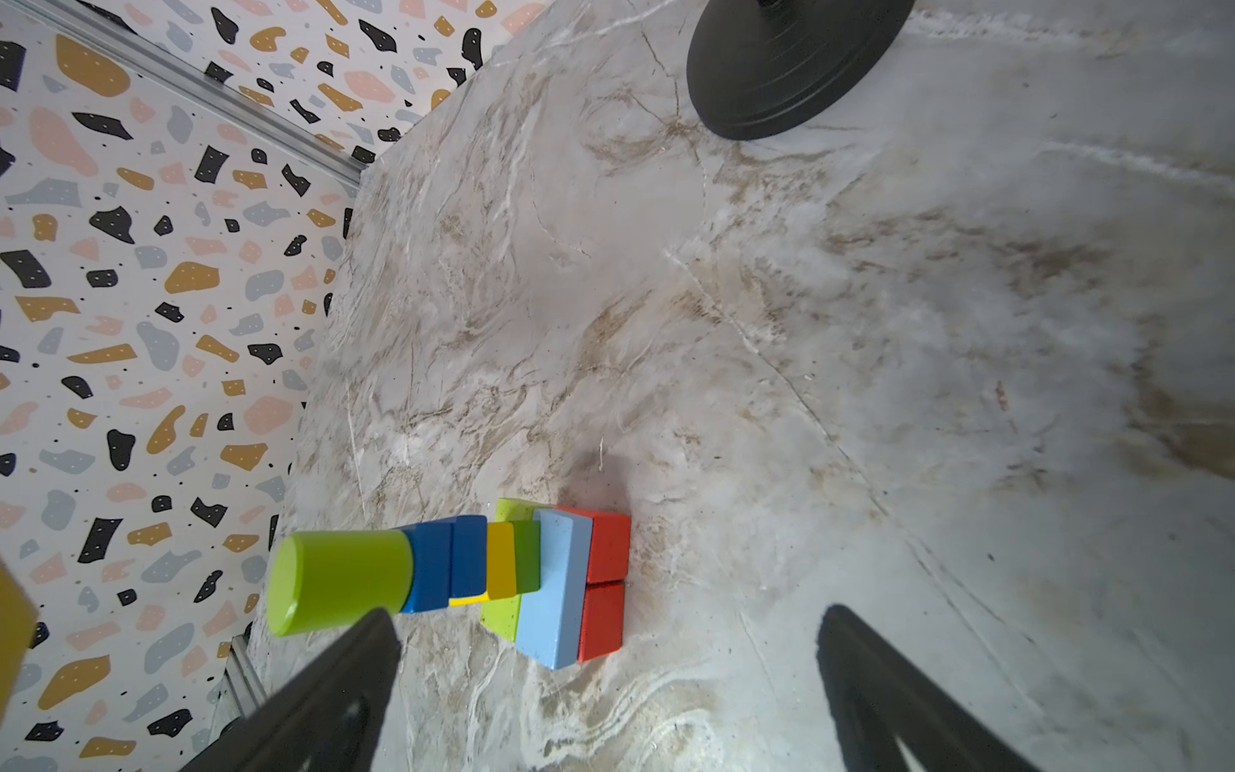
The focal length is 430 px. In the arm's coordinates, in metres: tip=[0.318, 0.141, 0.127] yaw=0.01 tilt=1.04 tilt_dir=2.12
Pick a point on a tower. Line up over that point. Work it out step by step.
Tower: at (555, 587)
Going straight down, the gripper lands at: (786, 595)
Error right in the image ≈ -0.087 m
Error up in the image ≈ 0.003 m
Image right, in the arm's axes = (cos(yaw), sin(yaw)) = (cos(0.01), sin(0.01)) = (1.000, 0.010)
Image up, in the arm's axes = (-sin(yaw), cos(yaw)) = (-0.010, 1.000)
Move = error right × image right + error up × image up = -0.087 × (1.000, 0.010) + 0.003 × (-0.010, 1.000) = (-0.087, 0.002) m
New position = tip + move = (0.318, 0.141) + (-0.087, 0.002) = (0.231, 0.143) m
Length of the move = √((-0.087)² + 0.002²) = 0.087 m
Already lined up (within 0.02 m)? 0.087 ≥ 0.02, so no
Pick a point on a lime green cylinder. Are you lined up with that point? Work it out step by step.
Lime green cylinder: at (341, 578)
Going straight down, the gripper lands at: (786, 595)
Error right in the image ≈ -0.099 m
Error up in the image ≈ 0.009 m
Image right, in the arm's axes = (cos(yaw), sin(yaw)) = (cos(0.01), sin(0.01)) = (1.000, 0.010)
Image up, in the arm's axes = (-sin(yaw), cos(yaw)) = (-0.010, 1.000)
Move = error right × image right + error up × image up = -0.099 × (1.000, 0.010) + 0.009 × (-0.010, 1.000) = (-0.099, 0.008) m
New position = tip + move = (0.318, 0.141) + (-0.099, 0.008) = (0.219, 0.149) m
Length of the move = √((-0.099)² + 0.008²) = 0.099 m
Lined up (within 0.02 m)? 0.099 ≥ 0.02, so no
